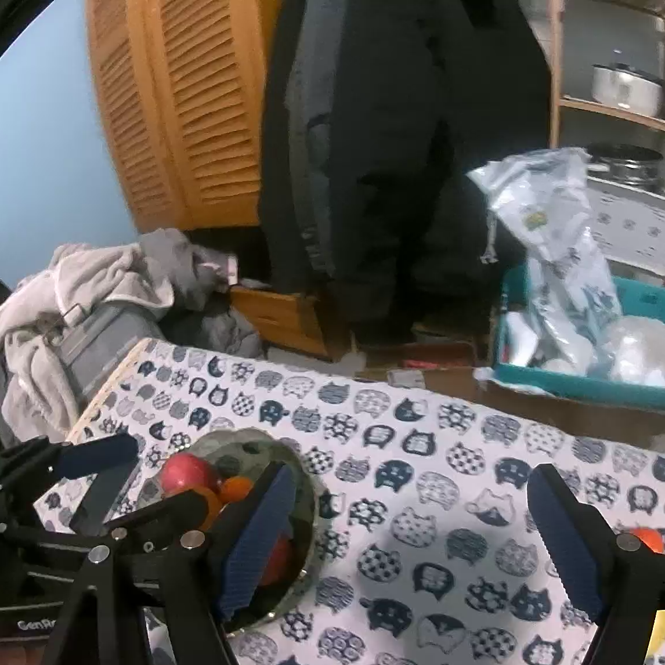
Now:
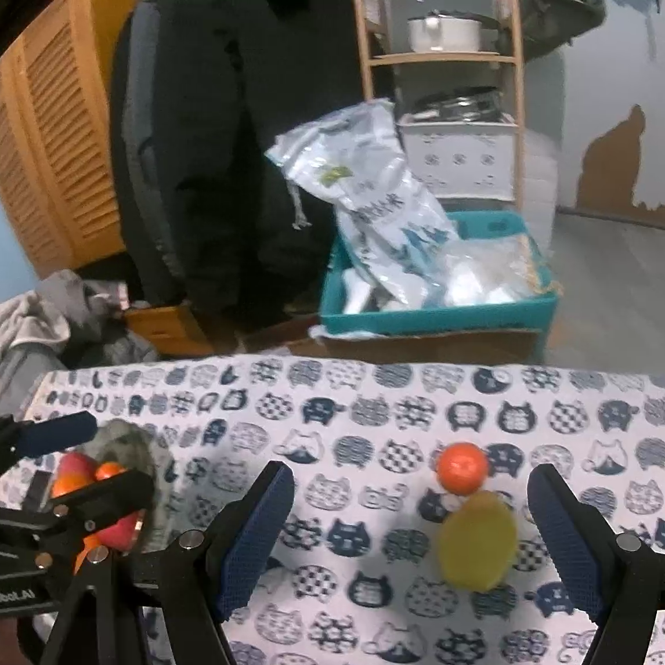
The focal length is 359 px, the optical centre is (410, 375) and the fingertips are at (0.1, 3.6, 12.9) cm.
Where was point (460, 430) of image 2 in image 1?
[636, 512]
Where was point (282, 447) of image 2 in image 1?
[474, 505]
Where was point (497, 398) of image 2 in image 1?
out of view
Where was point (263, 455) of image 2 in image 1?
[454, 512]
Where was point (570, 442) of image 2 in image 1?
out of view
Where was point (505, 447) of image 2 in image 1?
out of view
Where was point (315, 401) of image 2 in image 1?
[510, 461]
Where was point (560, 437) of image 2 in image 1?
out of view
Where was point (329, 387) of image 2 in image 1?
[525, 450]
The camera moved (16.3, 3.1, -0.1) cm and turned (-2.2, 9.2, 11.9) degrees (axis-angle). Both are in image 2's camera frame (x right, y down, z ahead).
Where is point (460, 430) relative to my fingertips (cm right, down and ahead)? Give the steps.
Match in image 1: (636, 512)
Lens distortion: too large to triangulate
Estimated depth ≈ 34.8 cm
Right of the camera ≈ 5.0 cm
Down from the camera ≈ 5.4 cm
From the fingertips = (right, down, depth) - fingertips = (5.0, 5.4, 34.8) - (0.1, 3.6, 12.9) = (4.9, 1.8, 21.9) cm
Would the fingertips close on that exact spot? no
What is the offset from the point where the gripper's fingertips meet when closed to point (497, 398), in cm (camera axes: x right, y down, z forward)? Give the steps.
Match in image 1: out of view, so can't triangulate
Estimated depth ≈ 35.3 cm
Right of the camera ≈ 8.8 cm
Down from the camera ≈ 2.3 cm
From the fingertips = (right, down, depth) - fingertips = (8.8, 2.3, 35.3) - (0.1, 3.6, 12.9) = (8.7, -1.3, 22.4) cm
Would the fingertips close on that exact spot? no
